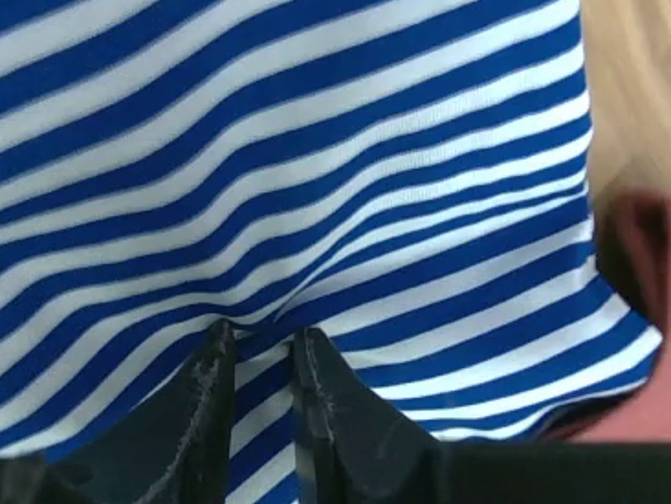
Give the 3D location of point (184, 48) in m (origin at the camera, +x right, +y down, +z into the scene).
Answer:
(-0.025, -0.034, 0.118)

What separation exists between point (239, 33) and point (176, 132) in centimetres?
2.0

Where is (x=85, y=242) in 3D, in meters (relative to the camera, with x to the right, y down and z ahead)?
(-0.045, -0.002, 0.127)

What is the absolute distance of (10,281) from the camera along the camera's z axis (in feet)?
0.411

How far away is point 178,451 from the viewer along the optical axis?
0.079m

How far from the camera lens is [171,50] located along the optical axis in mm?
117

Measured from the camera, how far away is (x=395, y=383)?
0.163 metres

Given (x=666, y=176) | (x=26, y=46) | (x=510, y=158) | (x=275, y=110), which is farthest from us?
(x=666, y=176)

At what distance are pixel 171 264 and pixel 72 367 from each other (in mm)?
29

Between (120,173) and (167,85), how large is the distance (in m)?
0.017

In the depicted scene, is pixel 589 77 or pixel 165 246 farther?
pixel 589 77

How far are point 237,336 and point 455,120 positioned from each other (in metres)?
0.062

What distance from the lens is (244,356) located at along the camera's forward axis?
150 mm

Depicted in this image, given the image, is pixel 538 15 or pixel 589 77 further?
pixel 589 77

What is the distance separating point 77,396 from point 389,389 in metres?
0.067

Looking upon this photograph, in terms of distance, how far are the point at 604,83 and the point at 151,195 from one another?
0.109 m

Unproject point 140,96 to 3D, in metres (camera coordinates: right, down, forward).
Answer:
(-0.032, -0.026, 0.117)

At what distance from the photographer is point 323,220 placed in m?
0.142

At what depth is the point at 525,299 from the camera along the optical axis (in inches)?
6.68

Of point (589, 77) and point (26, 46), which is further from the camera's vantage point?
point (589, 77)

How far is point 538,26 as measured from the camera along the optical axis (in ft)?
0.473

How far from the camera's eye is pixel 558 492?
0.033 m

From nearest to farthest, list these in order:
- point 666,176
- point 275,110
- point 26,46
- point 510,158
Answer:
point 26,46
point 275,110
point 510,158
point 666,176
